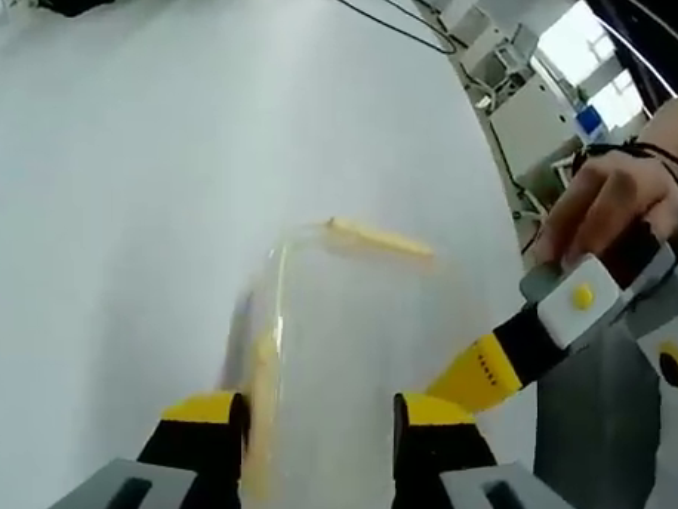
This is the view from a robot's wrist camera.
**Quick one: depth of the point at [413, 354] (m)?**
Approx. 0.226 meters

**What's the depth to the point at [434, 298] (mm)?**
Approx. 257 millimeters

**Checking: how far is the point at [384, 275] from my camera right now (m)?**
Approx. 0.241 meters

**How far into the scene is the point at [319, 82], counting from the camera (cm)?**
Approx. 30.4 centimeters

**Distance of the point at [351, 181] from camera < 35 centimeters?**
Yes

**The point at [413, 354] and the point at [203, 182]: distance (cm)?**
Approx. 19.8 centimeters

